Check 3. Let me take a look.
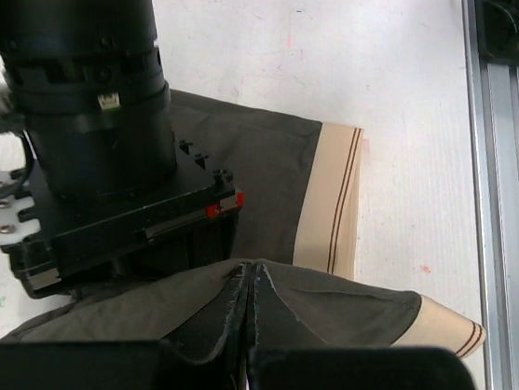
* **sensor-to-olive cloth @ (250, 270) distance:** 133 mm
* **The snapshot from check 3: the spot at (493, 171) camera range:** 315 mm
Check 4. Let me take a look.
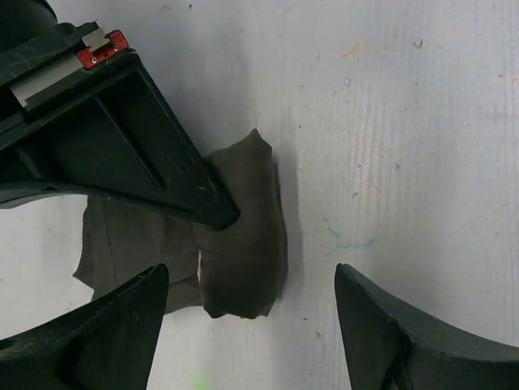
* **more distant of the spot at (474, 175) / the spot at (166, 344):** the spot at (166, 344)
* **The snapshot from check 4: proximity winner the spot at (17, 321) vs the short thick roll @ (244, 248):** the short thick roll @ (244, 248)
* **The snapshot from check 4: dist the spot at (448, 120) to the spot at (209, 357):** 186 mm
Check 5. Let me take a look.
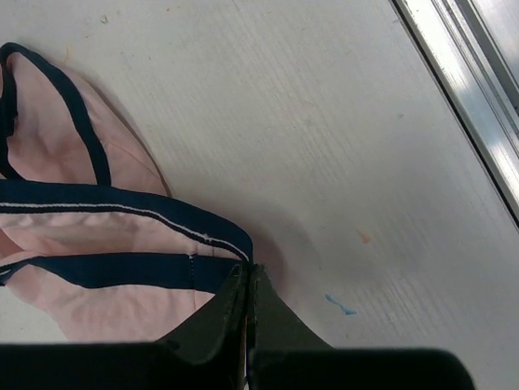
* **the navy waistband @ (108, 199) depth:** 161 mm
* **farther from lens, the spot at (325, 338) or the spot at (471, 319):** the spot at (325, 338)
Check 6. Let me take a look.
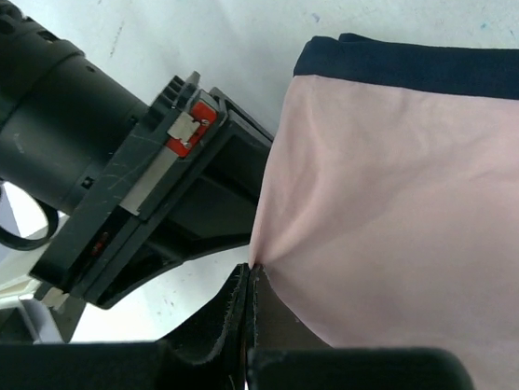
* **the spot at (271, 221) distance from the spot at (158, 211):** 50 mm
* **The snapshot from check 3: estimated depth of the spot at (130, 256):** 178 mm
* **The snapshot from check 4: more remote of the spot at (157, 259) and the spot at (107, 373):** the spot at (157, 259)
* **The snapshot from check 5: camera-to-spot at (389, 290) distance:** 161 mm
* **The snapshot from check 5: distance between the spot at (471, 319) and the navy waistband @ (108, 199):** 166 mm
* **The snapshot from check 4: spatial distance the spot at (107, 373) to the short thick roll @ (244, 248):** 92 mm
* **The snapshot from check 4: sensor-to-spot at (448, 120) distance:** 161 mm
